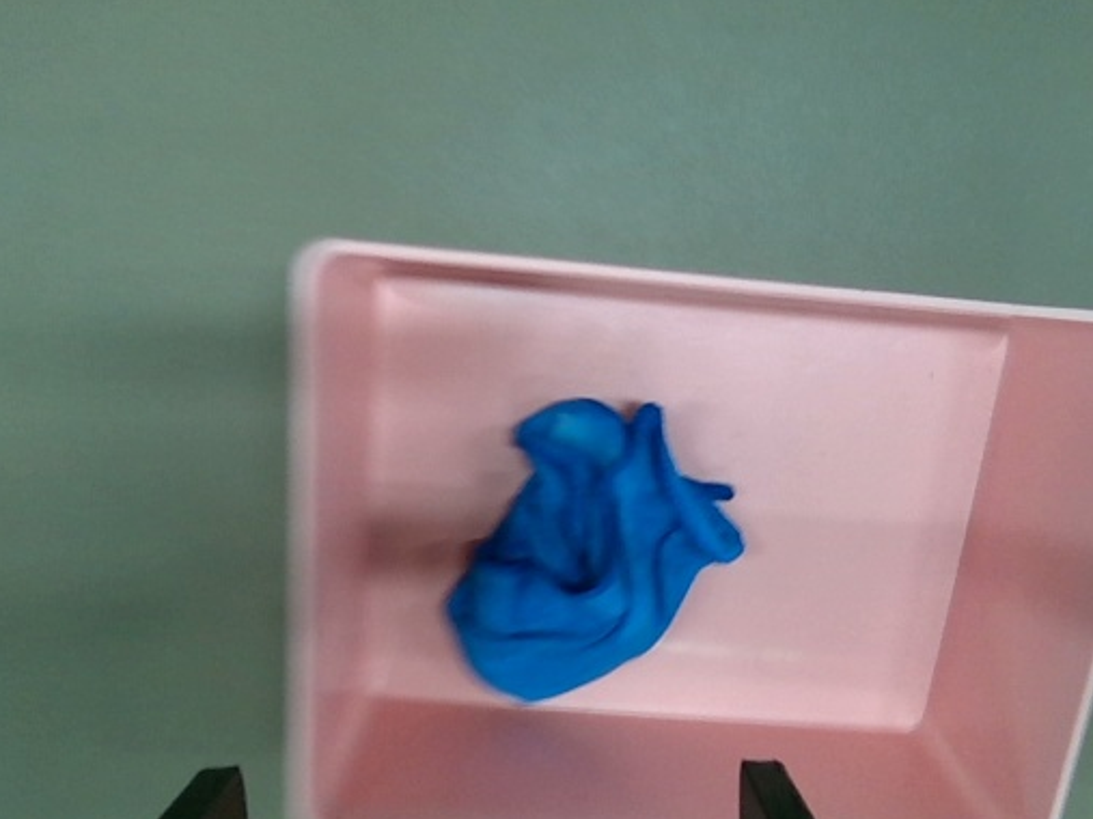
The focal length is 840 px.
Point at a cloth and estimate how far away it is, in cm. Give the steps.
Position in the image: (583, 576)
Opposite edges: (468, 658), (667, 449)
Span in the image = sqrt((667 - 468)^2 + (658 - 449)^2) = 289 px
True span ≈ 14.2 cm
Depth = focal length * true span / span in the image = 840 * 14.2 / 289 = 41.3 cm
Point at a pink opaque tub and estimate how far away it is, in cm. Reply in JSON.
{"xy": [943, 464], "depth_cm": 40.4}
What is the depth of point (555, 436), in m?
0.386
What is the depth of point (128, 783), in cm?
44.9
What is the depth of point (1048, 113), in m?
0.362
